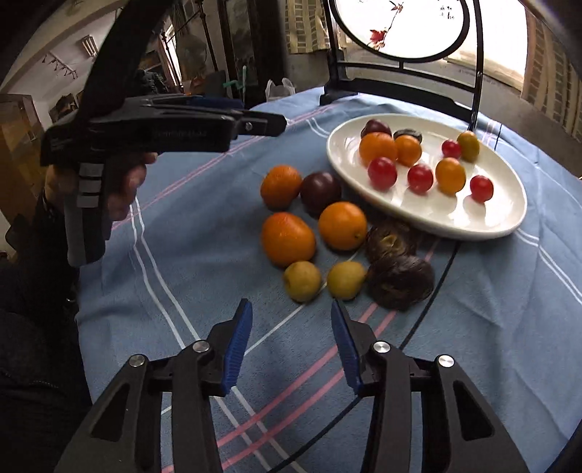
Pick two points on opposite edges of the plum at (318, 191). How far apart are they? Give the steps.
Physical size ≈ 3.8 cm
Edge pixels: (302, 203), (336, 179)
Size in the image = √((336 − 302)² + (203 − 179)²) = 42 px
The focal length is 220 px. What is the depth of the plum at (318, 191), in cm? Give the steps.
Distance = focal length × physical size / size in the image = 220 × 3.8 / 42 = 19.9 cm
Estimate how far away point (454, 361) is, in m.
0.061
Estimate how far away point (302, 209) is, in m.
0.217
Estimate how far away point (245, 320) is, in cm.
10.5
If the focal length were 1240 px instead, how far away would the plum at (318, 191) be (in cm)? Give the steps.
Distance = focal length × physical size / size in the image = 1240 × 3.8 / 42 = 112.2 cm
